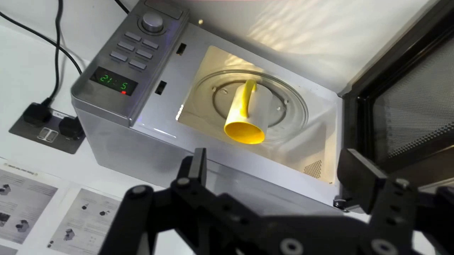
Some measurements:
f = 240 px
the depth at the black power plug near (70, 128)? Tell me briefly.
Maybe 54.5 centimetres.
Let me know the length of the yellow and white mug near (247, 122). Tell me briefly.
Around 12.0 centimetres long.
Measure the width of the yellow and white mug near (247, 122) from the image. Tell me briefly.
The yellow and white mug near (247, 122): about 7.2 centimetres.
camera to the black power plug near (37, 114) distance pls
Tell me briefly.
About 54.3 centimetres.
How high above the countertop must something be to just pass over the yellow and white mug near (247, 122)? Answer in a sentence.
It reaches 14.7 centimetres.
